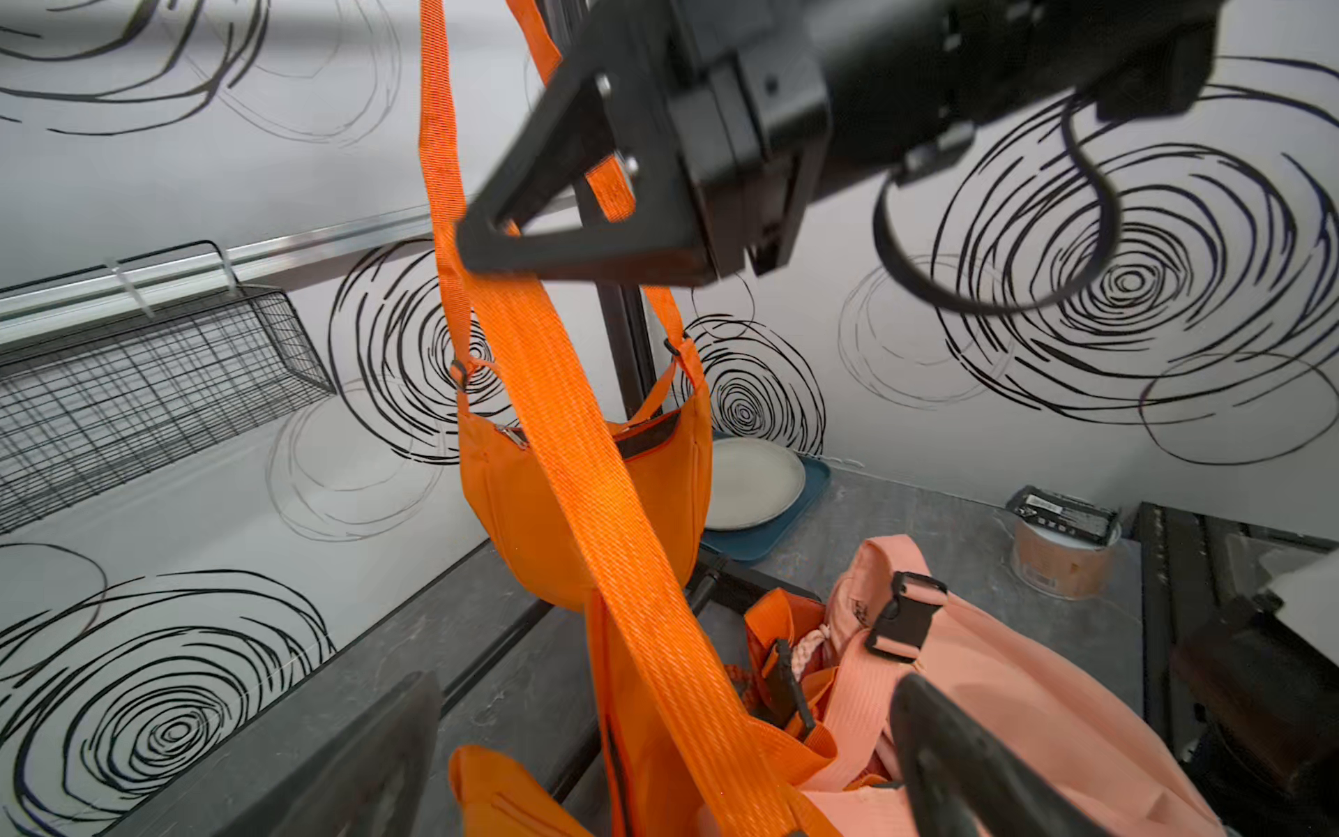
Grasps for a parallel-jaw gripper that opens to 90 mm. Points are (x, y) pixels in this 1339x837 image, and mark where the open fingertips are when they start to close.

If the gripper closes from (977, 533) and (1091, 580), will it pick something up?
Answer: No

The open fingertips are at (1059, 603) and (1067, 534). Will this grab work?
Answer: No

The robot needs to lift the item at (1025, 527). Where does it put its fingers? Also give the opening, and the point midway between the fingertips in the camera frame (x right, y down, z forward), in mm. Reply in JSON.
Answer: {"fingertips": [[1002, 515], [1116, 561]], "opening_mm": 90, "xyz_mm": [374, 101, 447]}

